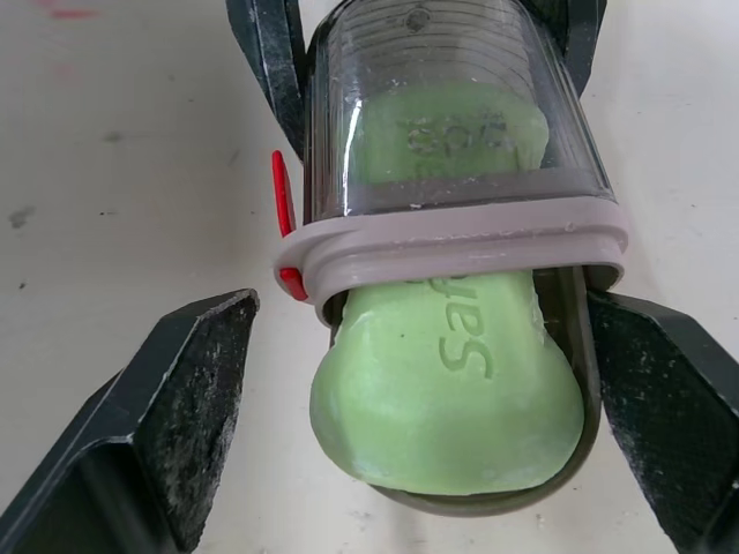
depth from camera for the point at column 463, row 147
3.5 inches
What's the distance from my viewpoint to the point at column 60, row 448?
2.2 inches
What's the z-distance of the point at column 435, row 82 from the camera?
3.7 inches
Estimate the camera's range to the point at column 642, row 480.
3.1 inches
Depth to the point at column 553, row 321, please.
3.5 inches
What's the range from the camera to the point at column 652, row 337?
2.9 inches
